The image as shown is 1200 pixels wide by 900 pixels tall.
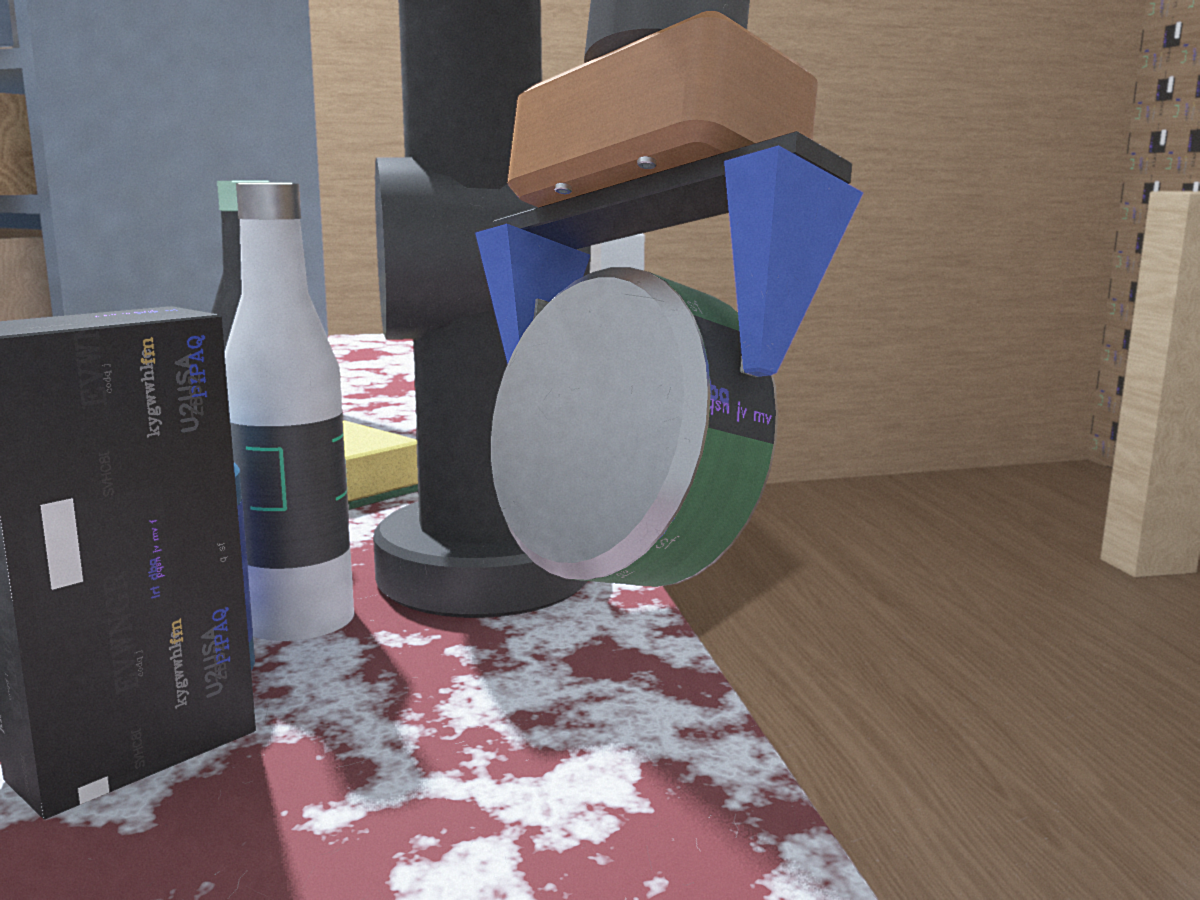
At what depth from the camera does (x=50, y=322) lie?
38.7cm

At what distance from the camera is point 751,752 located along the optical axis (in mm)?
446

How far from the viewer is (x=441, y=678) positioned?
50.9 cm

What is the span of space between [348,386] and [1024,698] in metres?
1.759

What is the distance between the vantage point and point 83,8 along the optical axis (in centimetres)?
77.9

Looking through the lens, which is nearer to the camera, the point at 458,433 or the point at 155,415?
the point at 155,415

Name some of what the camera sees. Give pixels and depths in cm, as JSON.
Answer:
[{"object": "can", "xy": [631, 432], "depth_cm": 26.4}, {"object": "bottle", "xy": [287, 429], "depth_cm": 52.1}]

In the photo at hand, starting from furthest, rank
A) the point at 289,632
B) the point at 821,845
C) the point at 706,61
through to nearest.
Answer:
the point at 289,632, the point at 821,845, the point at 706,61

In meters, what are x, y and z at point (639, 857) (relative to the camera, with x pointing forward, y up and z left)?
(0.377, -0.146, -0.014)

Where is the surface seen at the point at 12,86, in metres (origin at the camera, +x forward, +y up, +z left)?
(0.926, 0.320, 0.517)

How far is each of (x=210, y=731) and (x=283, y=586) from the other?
110mm

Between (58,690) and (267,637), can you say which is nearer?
(58,690)

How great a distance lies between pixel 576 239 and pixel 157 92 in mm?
661

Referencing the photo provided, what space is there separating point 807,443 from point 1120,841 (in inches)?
87.56

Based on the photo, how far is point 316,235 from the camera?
3.362 feet

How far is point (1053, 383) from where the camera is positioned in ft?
13.624

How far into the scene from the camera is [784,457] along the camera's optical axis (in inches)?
153.92

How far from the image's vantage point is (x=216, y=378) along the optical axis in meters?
0.416
